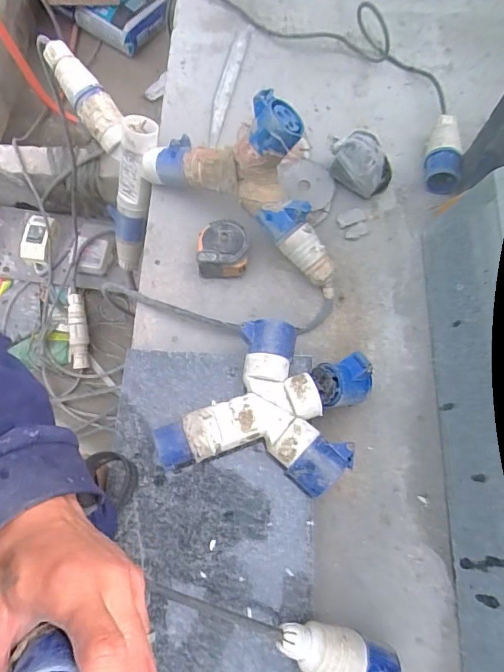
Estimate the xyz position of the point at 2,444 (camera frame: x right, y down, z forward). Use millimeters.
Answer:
(-149, 65, 269)

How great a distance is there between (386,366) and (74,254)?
40.52 inches

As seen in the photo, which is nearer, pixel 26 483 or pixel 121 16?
pixel 26 483

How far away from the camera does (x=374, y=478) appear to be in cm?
51.7

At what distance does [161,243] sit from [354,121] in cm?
34.0

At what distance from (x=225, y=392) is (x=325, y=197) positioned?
0.311 meters

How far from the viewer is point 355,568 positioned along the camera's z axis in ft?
1.566

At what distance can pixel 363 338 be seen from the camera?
0.568 metres

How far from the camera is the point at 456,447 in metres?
0.494

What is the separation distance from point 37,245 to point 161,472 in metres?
1.052

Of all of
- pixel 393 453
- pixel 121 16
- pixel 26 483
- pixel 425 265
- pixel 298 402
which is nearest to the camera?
pixel 26 483

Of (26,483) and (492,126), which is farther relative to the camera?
(492,126)

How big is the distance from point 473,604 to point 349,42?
77.5 centimetres

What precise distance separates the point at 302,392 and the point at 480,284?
0.227 metres

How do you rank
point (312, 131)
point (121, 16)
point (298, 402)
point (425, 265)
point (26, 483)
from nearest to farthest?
point (26, 483) → point (298, 402) → point (425, 265) → point (312, 131) → point (121, 16)

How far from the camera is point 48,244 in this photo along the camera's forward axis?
1297 millimetres

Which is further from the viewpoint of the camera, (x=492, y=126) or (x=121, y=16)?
(x=121, y=16)

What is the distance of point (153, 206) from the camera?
639 millimetres

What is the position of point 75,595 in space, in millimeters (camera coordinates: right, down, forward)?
(-80, 118, 205)

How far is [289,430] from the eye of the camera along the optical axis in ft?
1.486

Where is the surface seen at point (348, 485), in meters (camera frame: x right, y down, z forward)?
(0.110, 0.171, 0.515)

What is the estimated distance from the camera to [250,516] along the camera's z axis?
18.49 inches

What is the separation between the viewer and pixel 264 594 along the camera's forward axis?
44.4cm
